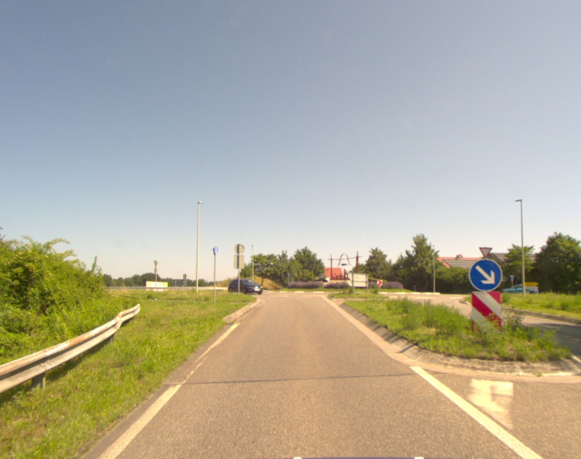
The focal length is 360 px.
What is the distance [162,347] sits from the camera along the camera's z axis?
25.8ft

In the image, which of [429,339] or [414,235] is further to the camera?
[414,235]

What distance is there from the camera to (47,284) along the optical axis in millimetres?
13078

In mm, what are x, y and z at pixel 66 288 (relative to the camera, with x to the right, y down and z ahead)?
(-9599, 2576, 15509)

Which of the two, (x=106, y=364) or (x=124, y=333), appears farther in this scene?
(x=124, y=333)

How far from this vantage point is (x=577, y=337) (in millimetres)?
8740

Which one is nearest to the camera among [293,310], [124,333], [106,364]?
[106,364]

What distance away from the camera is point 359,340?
8323mm

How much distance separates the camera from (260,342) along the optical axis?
8680mm

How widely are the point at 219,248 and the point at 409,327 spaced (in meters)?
12.3

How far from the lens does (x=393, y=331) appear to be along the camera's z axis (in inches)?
321

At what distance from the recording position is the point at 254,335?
32.3 ft

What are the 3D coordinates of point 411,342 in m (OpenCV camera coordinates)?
(2.43, 2.24, 6.89)

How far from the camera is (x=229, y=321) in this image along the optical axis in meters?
12.3

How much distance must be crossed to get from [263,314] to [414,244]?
54573 mm

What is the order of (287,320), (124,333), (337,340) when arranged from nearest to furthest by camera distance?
(337,340) → (124,333) → (287,320)

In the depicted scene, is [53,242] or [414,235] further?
[414,235]

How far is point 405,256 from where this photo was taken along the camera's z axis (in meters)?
63.5

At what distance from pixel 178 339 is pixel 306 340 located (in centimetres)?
328

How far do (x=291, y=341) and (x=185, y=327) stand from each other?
445cm

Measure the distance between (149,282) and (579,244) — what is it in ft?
209

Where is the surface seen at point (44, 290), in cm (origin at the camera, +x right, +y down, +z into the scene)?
(-887, 224, 1300)

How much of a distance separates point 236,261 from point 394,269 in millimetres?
55157
